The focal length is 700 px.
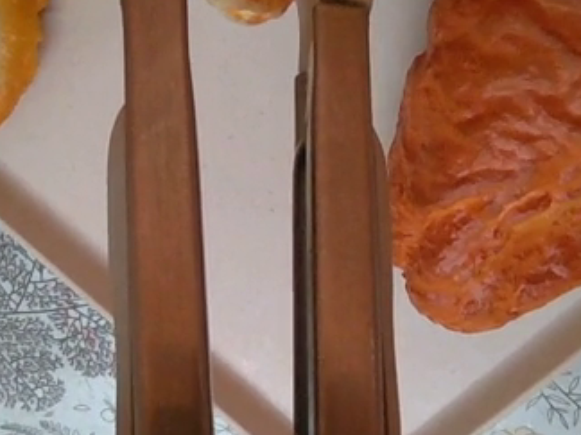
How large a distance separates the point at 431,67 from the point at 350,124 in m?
0.090

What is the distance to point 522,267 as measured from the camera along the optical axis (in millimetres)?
183

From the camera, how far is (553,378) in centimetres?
22.0

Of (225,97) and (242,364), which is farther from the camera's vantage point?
(242,364)

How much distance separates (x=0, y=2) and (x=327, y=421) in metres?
0.165

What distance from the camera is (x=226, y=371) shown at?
234mm

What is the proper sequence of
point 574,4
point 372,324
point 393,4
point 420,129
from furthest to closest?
point 393,4, point 420,129, point 574,4, point 372,324

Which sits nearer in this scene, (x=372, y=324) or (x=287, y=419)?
(x=372, y=324)

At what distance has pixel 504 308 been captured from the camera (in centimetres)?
18.9

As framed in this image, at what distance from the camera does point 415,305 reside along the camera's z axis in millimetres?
197

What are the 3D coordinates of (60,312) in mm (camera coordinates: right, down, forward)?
(-82, 34, 243)

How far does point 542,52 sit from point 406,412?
12.6cm

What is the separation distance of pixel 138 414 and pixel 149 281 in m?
0.015

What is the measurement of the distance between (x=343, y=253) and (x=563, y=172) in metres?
0.096

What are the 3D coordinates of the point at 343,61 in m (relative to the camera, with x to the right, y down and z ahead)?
(0.006, -0.019, 0.086)

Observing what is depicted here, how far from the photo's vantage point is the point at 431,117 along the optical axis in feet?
0.553

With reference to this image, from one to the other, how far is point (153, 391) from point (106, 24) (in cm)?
16.1

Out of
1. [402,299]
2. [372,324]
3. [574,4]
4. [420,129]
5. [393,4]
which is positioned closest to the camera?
[372,324]

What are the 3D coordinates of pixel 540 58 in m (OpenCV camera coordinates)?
(0.052, -0.033, 0.152)

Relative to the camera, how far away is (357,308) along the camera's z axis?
0.265 ft

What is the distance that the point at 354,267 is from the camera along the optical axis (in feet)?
0.268

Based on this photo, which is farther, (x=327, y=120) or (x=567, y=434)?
(x=567, y=434)

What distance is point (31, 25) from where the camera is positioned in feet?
0.656
